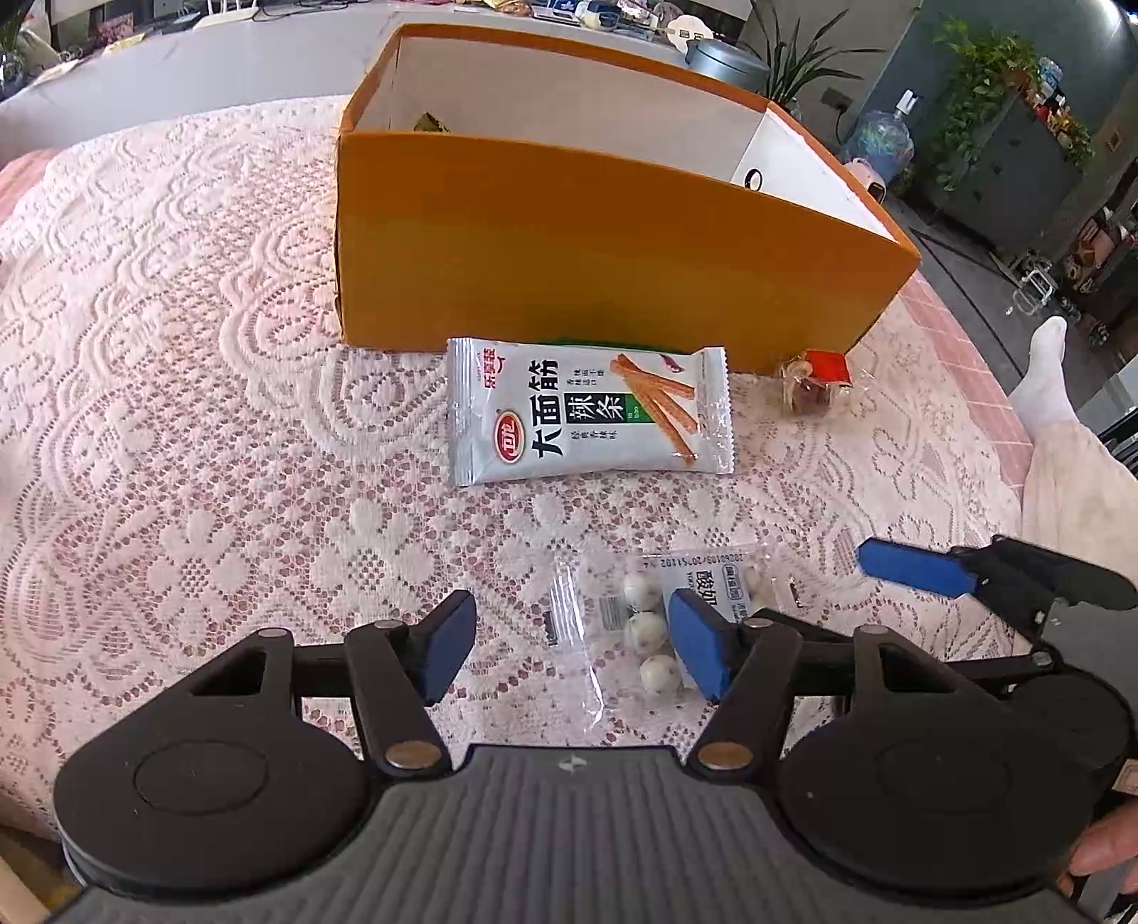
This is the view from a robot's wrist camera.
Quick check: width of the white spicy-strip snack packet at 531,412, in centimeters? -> 5.6cm
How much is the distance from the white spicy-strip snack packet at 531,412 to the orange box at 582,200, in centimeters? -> 9.2cm
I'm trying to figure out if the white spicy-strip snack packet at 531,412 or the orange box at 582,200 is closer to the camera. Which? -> the orange box
